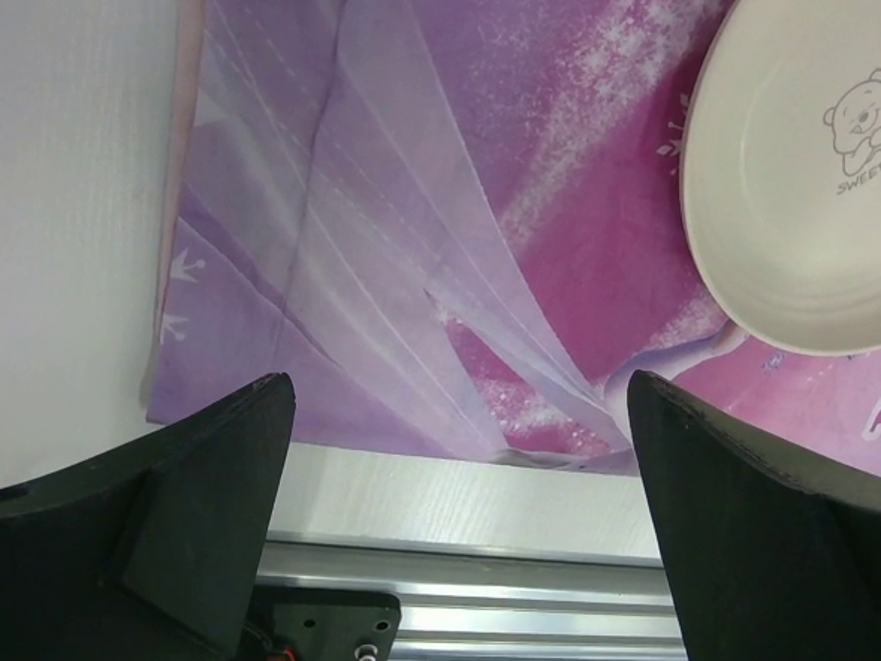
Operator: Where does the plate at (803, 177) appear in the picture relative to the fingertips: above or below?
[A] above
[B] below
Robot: [A]
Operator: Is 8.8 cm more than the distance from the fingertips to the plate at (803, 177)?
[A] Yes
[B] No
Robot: [B]
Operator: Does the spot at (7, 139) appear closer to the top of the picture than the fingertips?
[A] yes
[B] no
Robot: [A]
